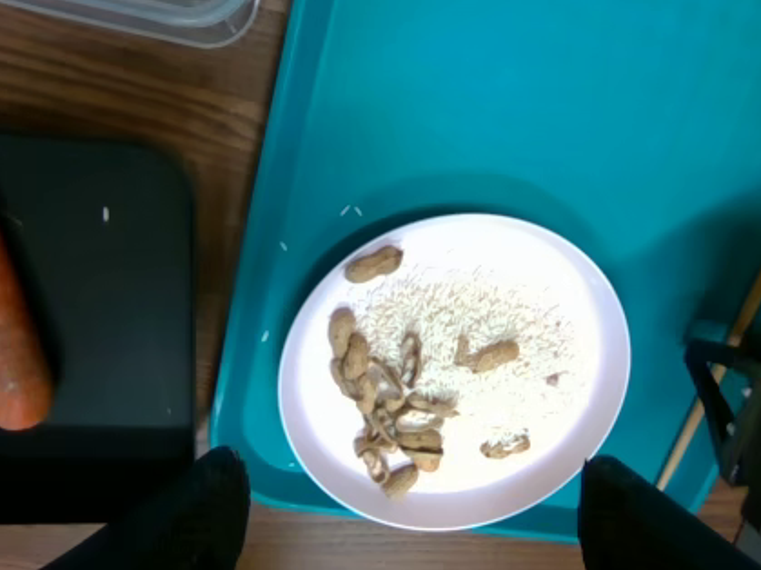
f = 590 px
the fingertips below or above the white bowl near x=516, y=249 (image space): Below.
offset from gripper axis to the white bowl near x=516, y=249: Right 5.3 cm and down 5.3 cm.
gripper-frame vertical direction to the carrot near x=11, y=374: Down.
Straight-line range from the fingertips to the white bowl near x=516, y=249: 22.1 cm.
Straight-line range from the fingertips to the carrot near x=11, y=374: 24.9 cm.
